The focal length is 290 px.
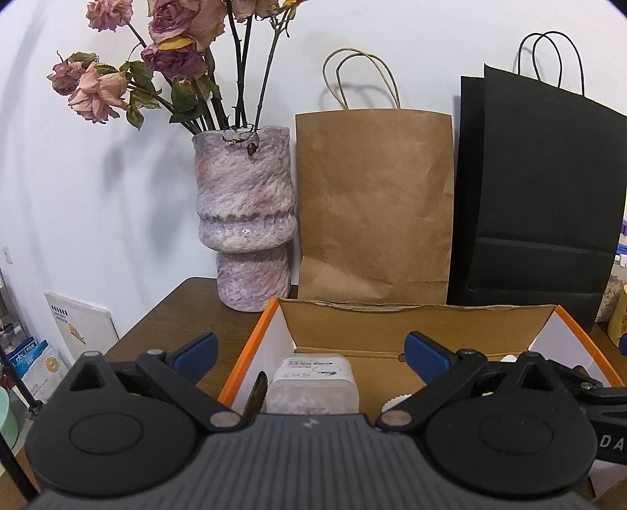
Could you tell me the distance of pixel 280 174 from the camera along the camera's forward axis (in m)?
0.336

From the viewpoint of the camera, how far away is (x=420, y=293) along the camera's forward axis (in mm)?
363

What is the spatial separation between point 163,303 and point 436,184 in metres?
0.427

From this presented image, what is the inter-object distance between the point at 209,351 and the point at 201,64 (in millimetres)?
258

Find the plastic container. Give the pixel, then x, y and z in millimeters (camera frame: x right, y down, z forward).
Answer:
(314, 383), at (2, 84, 192)

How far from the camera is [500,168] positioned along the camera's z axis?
26.0 cm

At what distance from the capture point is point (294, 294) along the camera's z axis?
0.441 metres

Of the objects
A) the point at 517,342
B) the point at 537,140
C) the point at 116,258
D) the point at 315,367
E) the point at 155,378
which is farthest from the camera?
the point at 116,258

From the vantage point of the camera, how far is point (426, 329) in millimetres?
284

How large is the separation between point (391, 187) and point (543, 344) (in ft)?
0.879

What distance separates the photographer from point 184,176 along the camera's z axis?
458 millimetres

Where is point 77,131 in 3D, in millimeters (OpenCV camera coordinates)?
(-539, -301, 459)

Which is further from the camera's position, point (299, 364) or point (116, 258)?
point (116, 258)

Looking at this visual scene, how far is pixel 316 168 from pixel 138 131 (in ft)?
1.183

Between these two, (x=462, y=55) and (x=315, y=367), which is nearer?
(x=315, y=367)

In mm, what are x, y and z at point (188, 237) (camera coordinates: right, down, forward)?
(-226, -45, 503)

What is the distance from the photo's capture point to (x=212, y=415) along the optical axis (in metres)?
0.060

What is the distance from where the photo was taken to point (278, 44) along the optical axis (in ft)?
1.127
